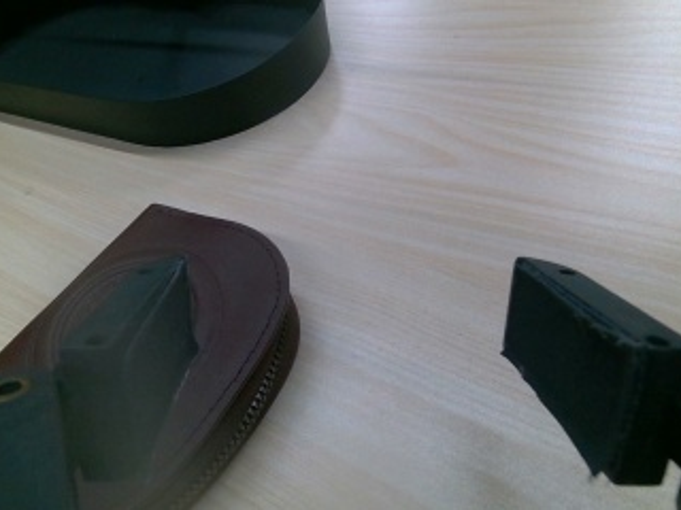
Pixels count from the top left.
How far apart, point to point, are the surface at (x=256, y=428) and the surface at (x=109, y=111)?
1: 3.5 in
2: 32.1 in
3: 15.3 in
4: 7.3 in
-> 4: 7.3 in
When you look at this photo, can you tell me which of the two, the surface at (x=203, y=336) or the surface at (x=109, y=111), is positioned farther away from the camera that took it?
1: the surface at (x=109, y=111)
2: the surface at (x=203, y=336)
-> 1: the surface at (x=109, y=111)
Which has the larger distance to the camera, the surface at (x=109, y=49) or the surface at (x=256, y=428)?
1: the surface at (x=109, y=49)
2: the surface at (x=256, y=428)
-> 1: the surface at (x=109, y=49)
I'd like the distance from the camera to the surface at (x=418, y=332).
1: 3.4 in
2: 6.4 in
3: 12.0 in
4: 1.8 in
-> 2: 6.4 in
